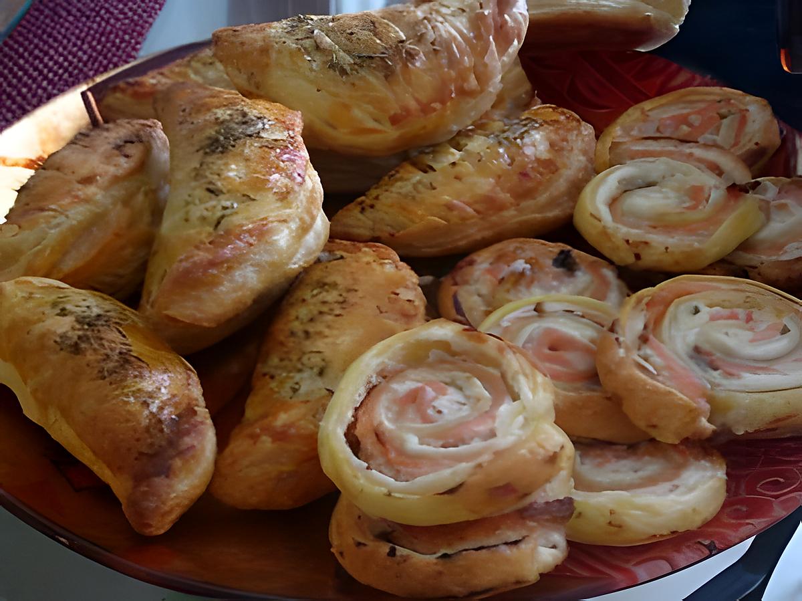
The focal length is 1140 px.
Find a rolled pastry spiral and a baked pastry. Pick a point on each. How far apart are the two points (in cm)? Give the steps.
Rolled pastry spiral: pixel (441, 428), depth: about 31.9 cm
Baked pastry: pixel (228, 213), depth: about 36.8 cm
Offset across the image: about 9.3 cm
Depth offset = 36.8 - 31.9 = 4.9 cm
Total distance = sqrt(offset across the image^2 + depth offset^2) = sqrt(9.3^2 + 4.9^2) = 10.5 cm
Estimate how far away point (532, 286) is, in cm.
40.4
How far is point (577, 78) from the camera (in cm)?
51.8
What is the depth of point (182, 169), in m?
0.388
